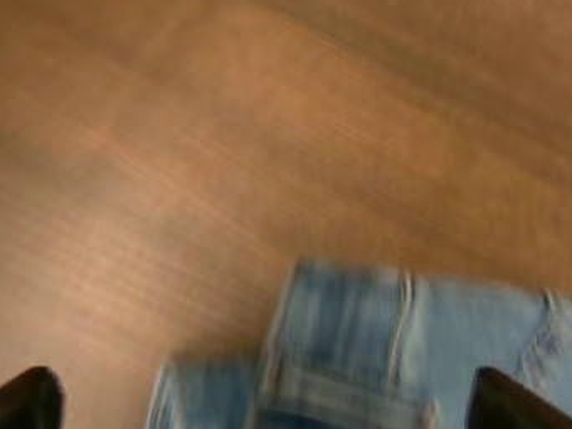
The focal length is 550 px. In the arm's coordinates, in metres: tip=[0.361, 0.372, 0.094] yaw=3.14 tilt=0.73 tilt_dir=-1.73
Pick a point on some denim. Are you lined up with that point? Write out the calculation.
Denim: at (322, 421)
Spot straight below the gripper: (222, 368)
Gap right in the picture ≈ 0.037 m
Gap up in the picture ≈ -0.019 m
Picture right, in the arm's axes = (cos(yaw), sin(yaw)) = (cos(3.14), sin(3.14)) = (-1.000, 0.002)
Picture up, in the arm's axes = (-sin(yaw), cos(yaw)) = (-0.002, -1.000)
Move = gap right * picture right + gap up * picture up = 0.037 * (-1.000, 0.002) + (-0.019) * (-0.002, -1.000) = (-0.037, 0.019) m
Target = tip + move = (0.361, 0.372) + (-0.037, 0.019) = (0.324, 0.391) m
Length of the move = sqrt((-0.037)^2 + 0.019^2) = 0.042 m
Lined up (within 0.02 m)? 0.042 >= 0.02, so no
